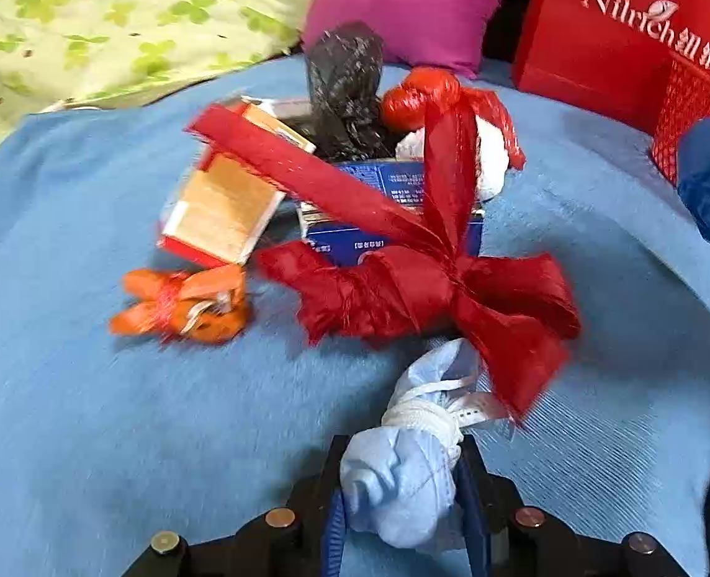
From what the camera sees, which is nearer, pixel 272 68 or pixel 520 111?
pixel 520 111

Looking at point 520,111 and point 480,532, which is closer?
point 480,532

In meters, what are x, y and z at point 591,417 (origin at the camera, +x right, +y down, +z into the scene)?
(0.098, 0.051, 0.128)

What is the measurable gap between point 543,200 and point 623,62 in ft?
1.118

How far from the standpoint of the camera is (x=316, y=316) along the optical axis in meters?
0.146

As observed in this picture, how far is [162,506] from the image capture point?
116 mm

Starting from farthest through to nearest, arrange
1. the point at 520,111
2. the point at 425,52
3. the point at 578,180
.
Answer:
the point at 425,52
the point at 520,111
the point at 578,180

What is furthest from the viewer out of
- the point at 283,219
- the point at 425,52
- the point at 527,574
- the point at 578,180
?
the point at 425,52

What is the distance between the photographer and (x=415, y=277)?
13.8 centimetres

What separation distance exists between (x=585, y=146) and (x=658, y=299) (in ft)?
0.735

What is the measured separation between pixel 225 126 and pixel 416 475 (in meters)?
0.156

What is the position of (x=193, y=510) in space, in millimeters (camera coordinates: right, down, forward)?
(-64, 80, 116)

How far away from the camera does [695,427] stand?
117 millimetres

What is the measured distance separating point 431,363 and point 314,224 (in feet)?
0.254

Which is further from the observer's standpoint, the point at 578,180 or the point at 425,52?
the point at 425,52

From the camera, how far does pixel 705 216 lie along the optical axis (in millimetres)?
104

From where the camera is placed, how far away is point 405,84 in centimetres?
21.8

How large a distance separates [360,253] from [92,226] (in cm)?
24.3

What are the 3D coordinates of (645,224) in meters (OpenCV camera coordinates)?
(0.216, -0.059, 0.226)

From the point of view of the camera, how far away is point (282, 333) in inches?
6.66

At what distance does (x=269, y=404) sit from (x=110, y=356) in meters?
0.097

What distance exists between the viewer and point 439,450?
91 millimetres

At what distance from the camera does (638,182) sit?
279 mm
